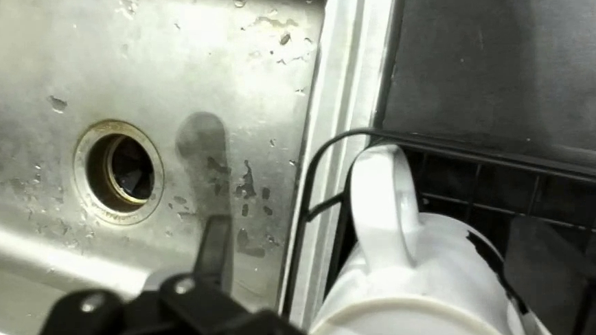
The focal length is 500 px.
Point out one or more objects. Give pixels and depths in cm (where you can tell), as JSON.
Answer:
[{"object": "handle", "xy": [376, 207], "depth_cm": 18.3}, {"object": "white mug", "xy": [432, 268], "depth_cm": 18.3}, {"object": "wire rail", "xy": [306, 207]}, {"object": "sink", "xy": [361, 36], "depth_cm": 30.4}]

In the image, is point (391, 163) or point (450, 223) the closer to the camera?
point (391, 163)

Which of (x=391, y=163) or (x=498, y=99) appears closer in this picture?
(x=391, y=163)

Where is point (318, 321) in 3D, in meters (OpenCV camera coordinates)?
(0.007, 0.055, 0.177)

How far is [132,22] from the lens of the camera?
0.492 metres

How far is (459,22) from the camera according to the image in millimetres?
292

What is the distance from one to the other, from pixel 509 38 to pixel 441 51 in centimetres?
3.6

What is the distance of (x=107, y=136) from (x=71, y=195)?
8.2cm

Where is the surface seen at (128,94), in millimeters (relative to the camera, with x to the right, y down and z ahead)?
(-174, -75, 511)

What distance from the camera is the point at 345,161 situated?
316 millimetres

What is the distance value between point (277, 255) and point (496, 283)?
12.31 inches

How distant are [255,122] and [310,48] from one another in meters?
0.086

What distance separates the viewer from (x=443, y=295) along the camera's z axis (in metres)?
0.167

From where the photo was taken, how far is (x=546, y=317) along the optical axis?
0.458 feet

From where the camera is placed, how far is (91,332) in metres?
0.094

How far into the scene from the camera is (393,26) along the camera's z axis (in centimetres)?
29.9

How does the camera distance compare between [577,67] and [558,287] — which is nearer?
[558,287]

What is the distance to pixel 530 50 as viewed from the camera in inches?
11.18
